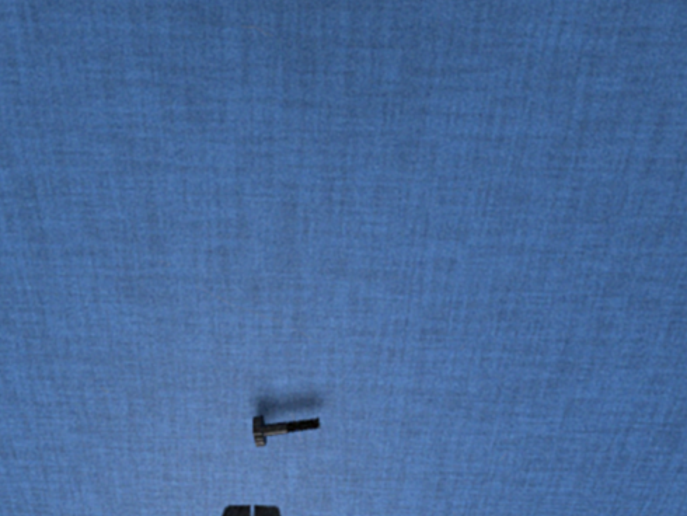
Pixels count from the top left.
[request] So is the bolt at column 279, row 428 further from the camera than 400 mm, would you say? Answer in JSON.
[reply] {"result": false}
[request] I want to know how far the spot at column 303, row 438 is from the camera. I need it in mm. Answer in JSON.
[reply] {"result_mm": 191}
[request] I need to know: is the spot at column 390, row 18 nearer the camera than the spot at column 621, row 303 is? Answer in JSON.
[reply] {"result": true}
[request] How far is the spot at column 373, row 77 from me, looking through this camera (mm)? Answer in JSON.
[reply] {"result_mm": 149}
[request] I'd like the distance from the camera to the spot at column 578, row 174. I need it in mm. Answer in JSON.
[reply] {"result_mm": 163}
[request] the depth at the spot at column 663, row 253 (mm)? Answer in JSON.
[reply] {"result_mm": 173}
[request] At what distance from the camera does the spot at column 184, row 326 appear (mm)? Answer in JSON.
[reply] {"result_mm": 172}
